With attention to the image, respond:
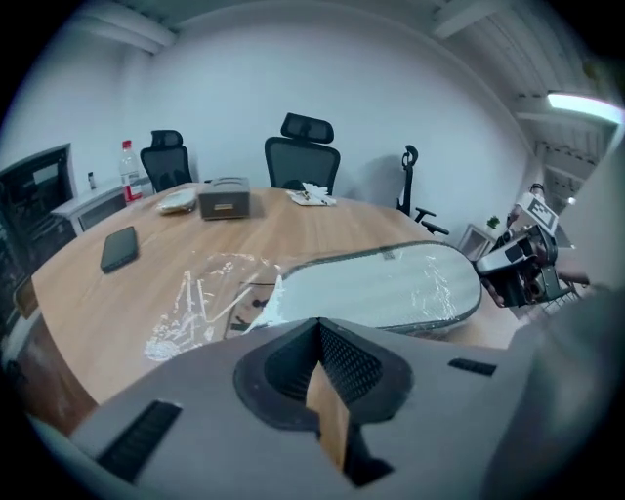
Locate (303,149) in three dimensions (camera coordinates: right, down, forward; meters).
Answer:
(-0.075, -0.644, 0.854)

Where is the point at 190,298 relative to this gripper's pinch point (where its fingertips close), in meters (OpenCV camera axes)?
(-0.156, 0.007, 0.031)

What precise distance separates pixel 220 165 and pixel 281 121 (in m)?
0.750

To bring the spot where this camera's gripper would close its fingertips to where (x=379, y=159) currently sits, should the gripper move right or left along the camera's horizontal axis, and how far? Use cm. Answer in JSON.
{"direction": "right", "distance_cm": 64.9}

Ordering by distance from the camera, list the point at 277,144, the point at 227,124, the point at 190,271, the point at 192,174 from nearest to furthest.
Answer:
the point at 190,271, the point at 277,144, the point at 227,124, the point at 192,174

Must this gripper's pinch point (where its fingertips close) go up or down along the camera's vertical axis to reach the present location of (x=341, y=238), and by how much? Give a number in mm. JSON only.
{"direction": "up", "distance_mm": 76}

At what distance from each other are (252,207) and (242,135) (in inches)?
51.00

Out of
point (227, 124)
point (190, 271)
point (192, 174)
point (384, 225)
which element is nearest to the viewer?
point (190, 271)

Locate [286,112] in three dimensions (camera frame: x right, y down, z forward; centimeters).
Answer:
(-25.6, -124.4, 105.3)

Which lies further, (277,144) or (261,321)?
(277,144)

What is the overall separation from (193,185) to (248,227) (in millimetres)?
594

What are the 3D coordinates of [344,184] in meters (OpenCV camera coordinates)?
(0.302, -0.659, 1.419)

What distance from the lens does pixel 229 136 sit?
3.624ft

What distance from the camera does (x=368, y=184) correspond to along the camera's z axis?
4.679 feet

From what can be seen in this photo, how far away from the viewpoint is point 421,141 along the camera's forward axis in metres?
1.172

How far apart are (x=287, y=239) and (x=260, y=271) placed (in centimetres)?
10.6

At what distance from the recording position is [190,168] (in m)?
1.194

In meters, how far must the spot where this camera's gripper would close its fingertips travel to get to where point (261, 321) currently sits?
0.078

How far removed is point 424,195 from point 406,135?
0.740 metres

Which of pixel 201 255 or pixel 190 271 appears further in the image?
pixel 201 255

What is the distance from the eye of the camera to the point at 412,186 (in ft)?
4.705

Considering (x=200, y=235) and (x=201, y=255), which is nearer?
(x=201, y=255)

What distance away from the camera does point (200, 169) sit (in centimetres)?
122.3

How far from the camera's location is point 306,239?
0.998 feet

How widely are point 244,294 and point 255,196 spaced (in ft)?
1.426

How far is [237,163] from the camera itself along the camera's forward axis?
125.3 cm

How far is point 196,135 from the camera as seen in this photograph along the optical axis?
103.3cm
